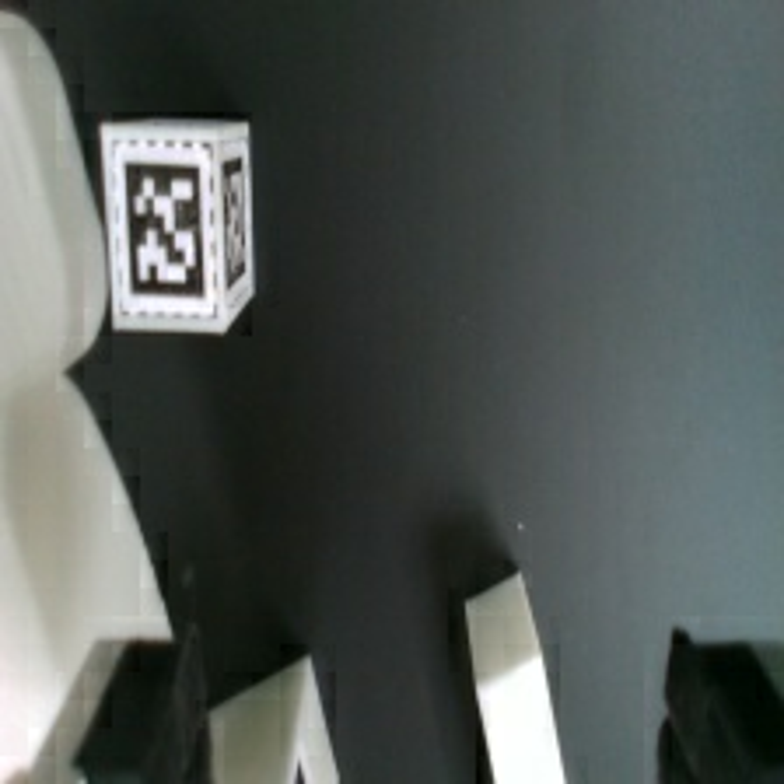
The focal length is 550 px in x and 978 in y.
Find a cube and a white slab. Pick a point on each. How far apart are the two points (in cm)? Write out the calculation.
Cube: at (176, 190), depth ≈ 14.6 cm
White slab: at (509, 677), depth ≈ 16.4 cm
Gap across the image ≈ 12.0 cm
Depth gap = 16.4 - 14.6 = 1.8 cm
Distance = √(gap across the image² + depth gap²) = √(12.0² + 1.8²) = 12.1 cm
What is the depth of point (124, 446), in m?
0.19
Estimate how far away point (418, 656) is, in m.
0.20
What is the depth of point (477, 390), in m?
0.18
